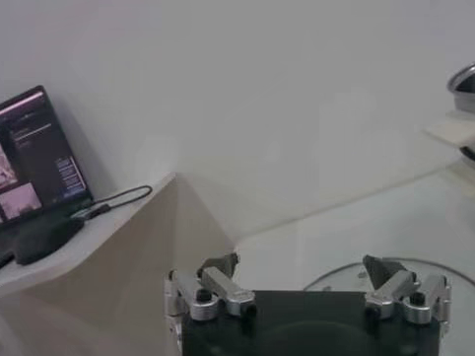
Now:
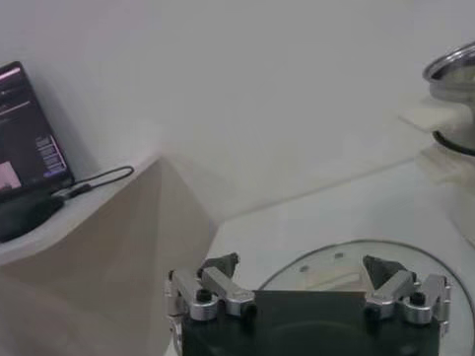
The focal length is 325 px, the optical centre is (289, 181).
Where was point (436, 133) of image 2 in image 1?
[464, 148]
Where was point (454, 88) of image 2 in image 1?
out of view
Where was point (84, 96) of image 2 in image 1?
[103, 116]
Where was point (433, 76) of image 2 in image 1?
[457, 88]
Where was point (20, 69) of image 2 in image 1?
[42, 93]
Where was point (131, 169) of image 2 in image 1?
[149, 188]
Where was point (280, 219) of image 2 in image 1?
[299, 236]
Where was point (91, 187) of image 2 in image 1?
[110, 208]
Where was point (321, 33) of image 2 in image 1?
[337, 48]
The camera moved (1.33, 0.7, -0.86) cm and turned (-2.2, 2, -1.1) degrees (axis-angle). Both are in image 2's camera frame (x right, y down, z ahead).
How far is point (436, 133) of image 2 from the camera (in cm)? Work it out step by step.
In image 1: (464, 148)
Lens distortion: small
With the camera's turn undone = (464, 148) rotated by (2.2, -2, 1.1) degrees = (451, 139)
Disparity in x = 451 - 436 = 15 px
Pixels from centre = 451 - 289 = 162 px
Depth = (focal length × move right - pixels from centre × move ahead) / disparity = (325 × 1.33 - 162 × (-0.86)) / 15 = (432.25 - (-139.32)) / 15 = 571.57 / 15 = 38.1 cm
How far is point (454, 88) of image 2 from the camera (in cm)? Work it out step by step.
In image 1: out of view, so can't triangulate
Depth ≈ 30.5 cm
